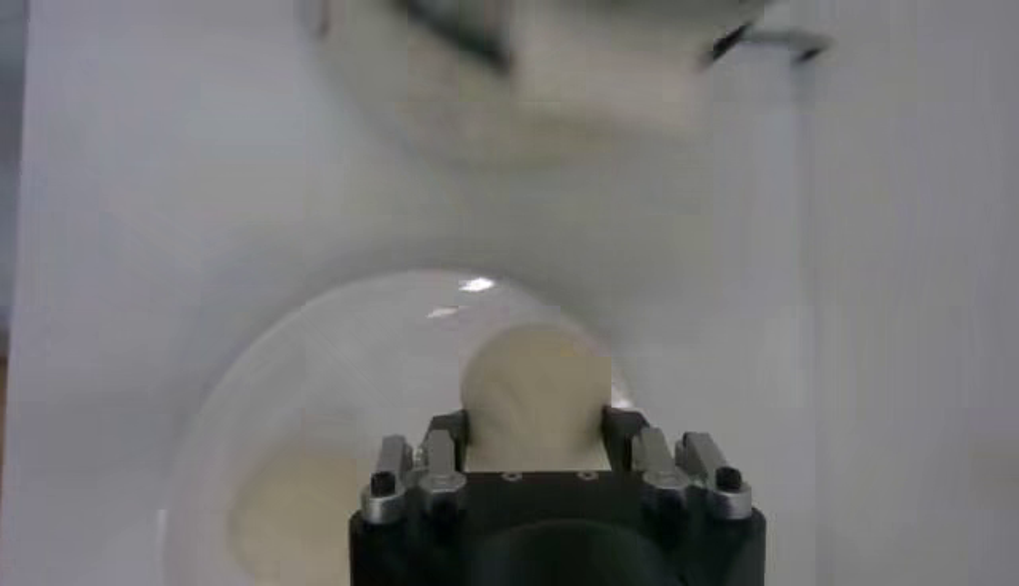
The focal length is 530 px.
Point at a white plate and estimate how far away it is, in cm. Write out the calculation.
Position in the image: (344, 379)
Edge pixels: (166, 521), (509, 285)
Apparent size = √((509 - 166)² + (521 - 285)²) = 416 px
Actual size ≈ 24.5 cm
Depth = focal length · actual size / apparent size = 530 · 24.5 / 416 = 31.2 cm
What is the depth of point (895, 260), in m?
0.414
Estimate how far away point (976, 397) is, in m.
0.358
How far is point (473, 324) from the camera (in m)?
0.358
